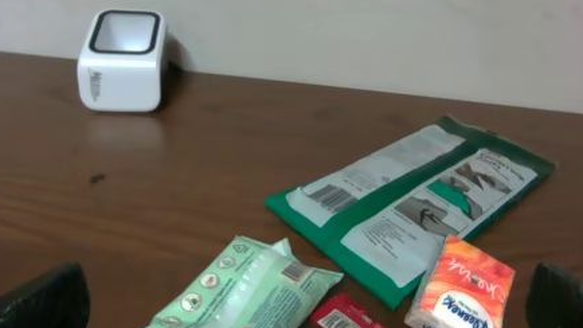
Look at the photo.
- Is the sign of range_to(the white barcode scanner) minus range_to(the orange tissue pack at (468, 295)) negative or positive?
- Positive
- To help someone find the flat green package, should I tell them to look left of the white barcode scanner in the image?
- No
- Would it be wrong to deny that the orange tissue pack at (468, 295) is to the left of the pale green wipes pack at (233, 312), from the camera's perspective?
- No
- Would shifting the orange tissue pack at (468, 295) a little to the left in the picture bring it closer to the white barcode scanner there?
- Yes
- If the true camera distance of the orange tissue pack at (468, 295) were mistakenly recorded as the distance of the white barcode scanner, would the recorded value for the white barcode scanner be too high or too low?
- Too low
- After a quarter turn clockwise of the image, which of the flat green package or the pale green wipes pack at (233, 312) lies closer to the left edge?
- The pale green wipes pack
